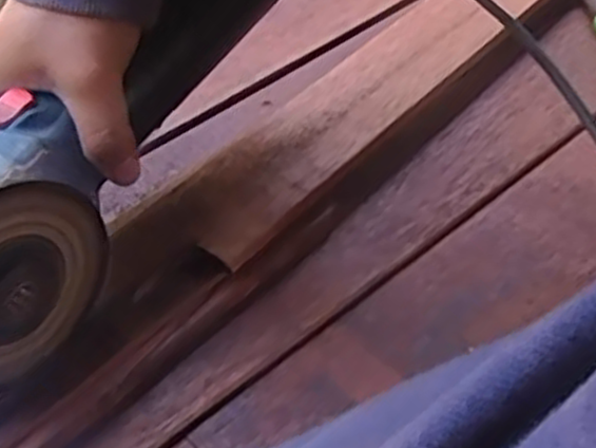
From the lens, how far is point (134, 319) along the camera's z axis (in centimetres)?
41.4

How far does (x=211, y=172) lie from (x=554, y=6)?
325 millimetres

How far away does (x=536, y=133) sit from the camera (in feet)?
1.728

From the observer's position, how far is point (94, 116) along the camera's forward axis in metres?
0.368

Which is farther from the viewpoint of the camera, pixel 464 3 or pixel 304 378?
pixel 464 3

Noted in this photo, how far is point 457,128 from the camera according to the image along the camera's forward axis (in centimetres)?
53.7

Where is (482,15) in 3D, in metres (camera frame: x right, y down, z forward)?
(0.130, -0.147, 0.567)

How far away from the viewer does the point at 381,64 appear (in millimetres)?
538

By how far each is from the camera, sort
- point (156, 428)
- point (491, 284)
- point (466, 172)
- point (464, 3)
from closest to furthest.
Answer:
point (156, 428) < point (491, 284) < point (466, 172) < point (464, 3)

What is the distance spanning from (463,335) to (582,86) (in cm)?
23.9

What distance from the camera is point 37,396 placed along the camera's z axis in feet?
1.271

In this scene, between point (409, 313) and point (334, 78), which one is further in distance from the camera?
point (334, 78)

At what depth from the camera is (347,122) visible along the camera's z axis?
498 millimetres

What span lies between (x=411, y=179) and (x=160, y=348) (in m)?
0.192

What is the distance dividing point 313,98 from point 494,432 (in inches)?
15.44

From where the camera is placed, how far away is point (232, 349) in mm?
426

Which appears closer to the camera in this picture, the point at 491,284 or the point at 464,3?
the point at 491,284

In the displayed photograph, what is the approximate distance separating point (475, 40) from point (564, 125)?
0.082m

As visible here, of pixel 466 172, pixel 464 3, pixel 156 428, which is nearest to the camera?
pixel 156 428

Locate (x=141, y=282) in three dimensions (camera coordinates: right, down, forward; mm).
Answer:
(-81, 30, 419)

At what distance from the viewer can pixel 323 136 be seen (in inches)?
19.30

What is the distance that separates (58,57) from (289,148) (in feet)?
0.528

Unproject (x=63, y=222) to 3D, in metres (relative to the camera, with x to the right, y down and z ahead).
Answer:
(-0.106, -0.001, 0.362)
